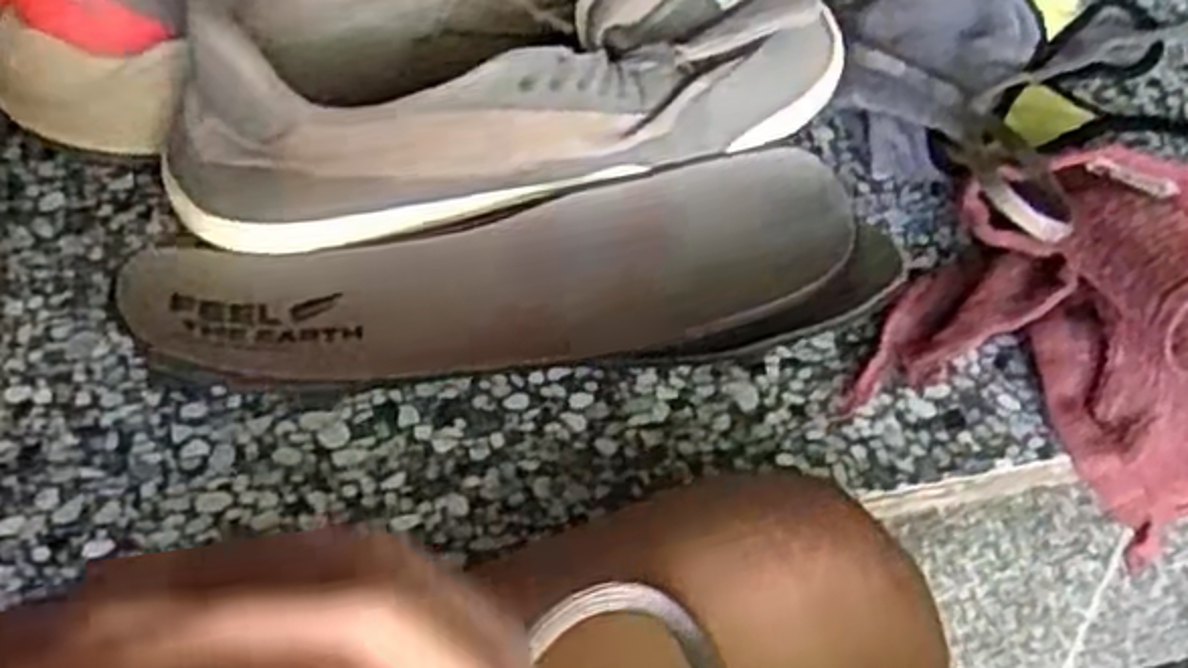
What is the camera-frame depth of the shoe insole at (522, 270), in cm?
50.4
